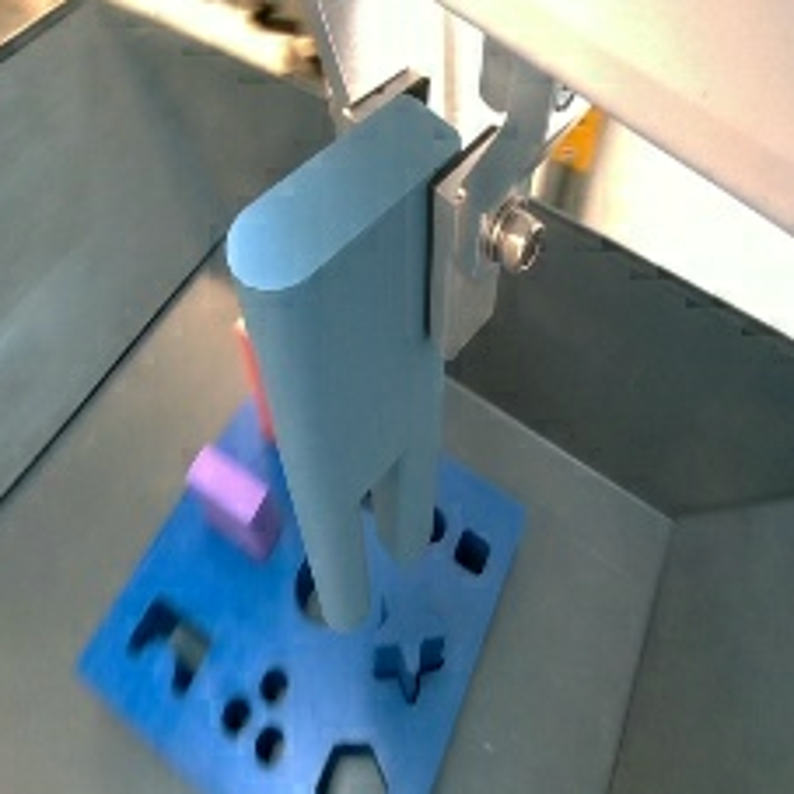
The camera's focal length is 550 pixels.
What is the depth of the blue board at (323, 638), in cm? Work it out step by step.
Actual size ≈ 23.2 cm
Edge pixels: (137, 574), (464, 688)
Size in pixels = √((464 - 137)² + (688 - 574)²) = 346 px
Depth = focal length · actual size / size in pixels = 550 · 23.2 / 346 = 36.9 cm
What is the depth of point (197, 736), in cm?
33.8
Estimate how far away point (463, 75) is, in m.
0.46
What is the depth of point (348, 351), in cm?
12.8
